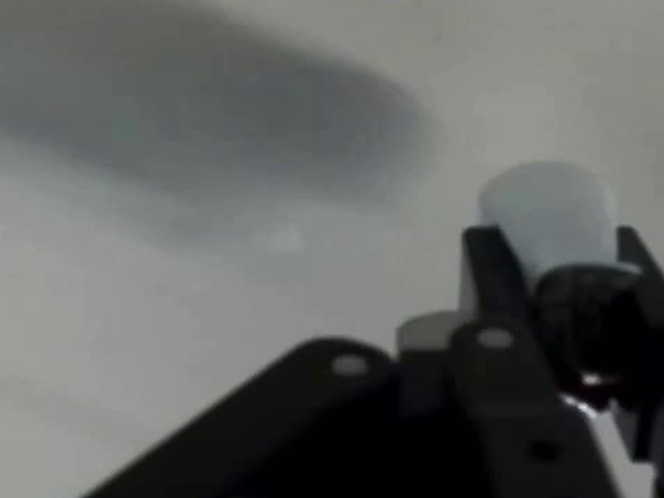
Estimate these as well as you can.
Operator: Checking: how far is the point at <245, 107> from the coffee pod at pixel <549, 208>?
Robot: About 60 mm.
Operator: What is the direct line distance between the point at <583, 459> and the point at <56, 480>?
Robot: About 197 mm.
Operator: Quick sanity check: the coffee pod at pixel <549, 208> more than 110 mm out from the camera? (yes/no)
Robot: Yes.
